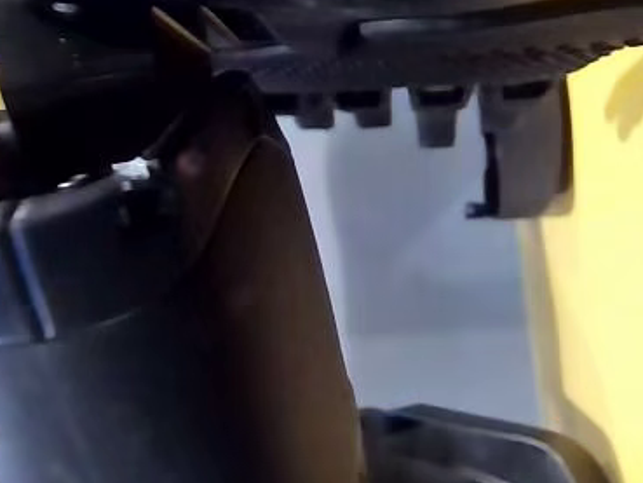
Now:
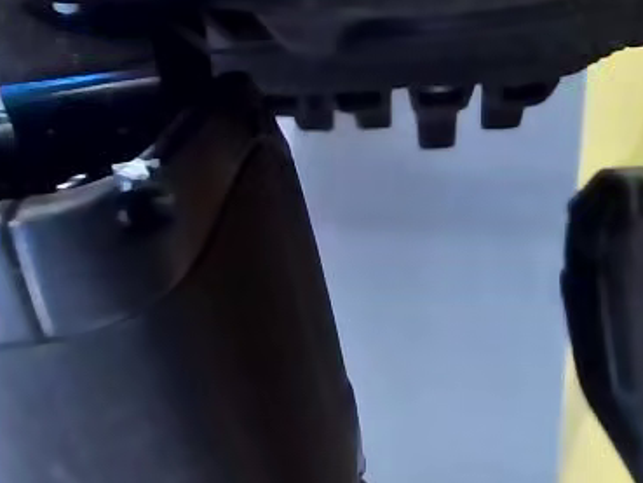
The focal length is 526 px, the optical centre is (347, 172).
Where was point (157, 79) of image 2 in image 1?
on the gripper
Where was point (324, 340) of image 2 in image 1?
on the gripper
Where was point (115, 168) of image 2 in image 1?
on the gripper
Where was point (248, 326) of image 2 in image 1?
on the gripper
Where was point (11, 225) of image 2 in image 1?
on the gripper
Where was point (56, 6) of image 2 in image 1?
on the gripper
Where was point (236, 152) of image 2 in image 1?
on the gripper
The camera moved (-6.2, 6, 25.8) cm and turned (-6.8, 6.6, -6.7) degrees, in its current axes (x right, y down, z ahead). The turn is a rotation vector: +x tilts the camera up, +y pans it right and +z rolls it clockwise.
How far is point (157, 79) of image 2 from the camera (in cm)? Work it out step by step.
Same point in image 1: it moves with the camera, so can't triangulate
Depth ≈ 6.0 cm
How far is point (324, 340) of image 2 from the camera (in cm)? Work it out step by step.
Same point in image 1: it moves with the camera, so can't triangulate
Depth ≈ 8.3 cm
